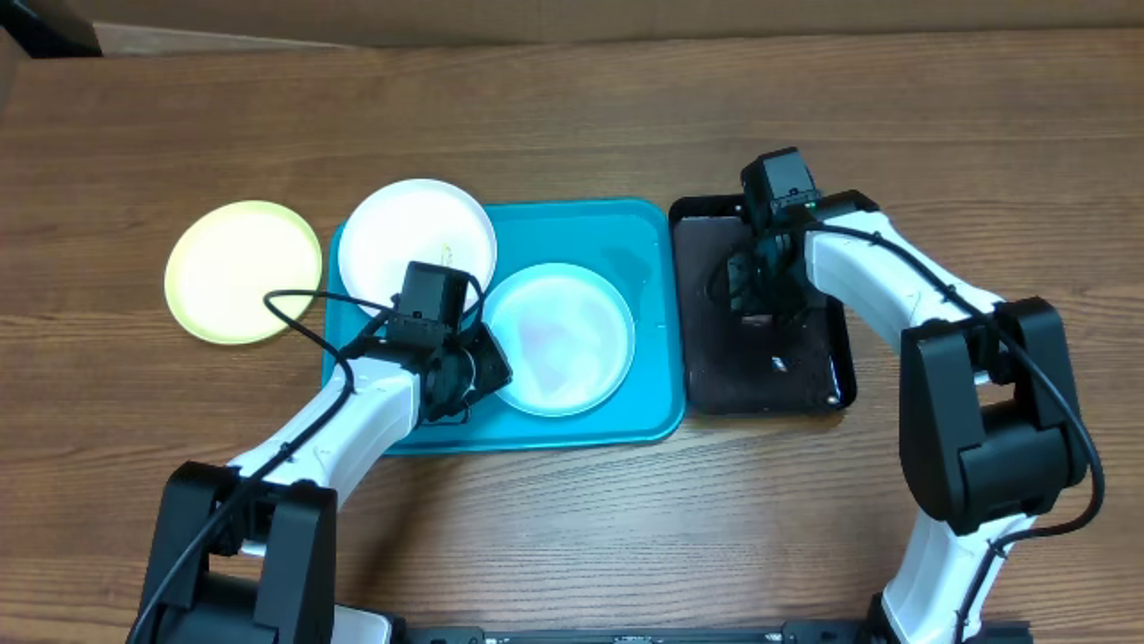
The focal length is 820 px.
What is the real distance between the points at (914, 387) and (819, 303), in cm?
35.7
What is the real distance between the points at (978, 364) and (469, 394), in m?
0.470
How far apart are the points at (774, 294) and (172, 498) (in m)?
0.574
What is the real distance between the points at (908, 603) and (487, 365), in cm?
43.1
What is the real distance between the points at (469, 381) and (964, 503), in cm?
45.6
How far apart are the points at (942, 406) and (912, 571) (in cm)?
20.4
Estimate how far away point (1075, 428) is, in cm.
49.2
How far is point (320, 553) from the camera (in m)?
0.450
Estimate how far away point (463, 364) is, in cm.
78.3
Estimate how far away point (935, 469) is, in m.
0.502
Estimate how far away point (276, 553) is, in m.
0.440
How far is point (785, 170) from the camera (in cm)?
75.2
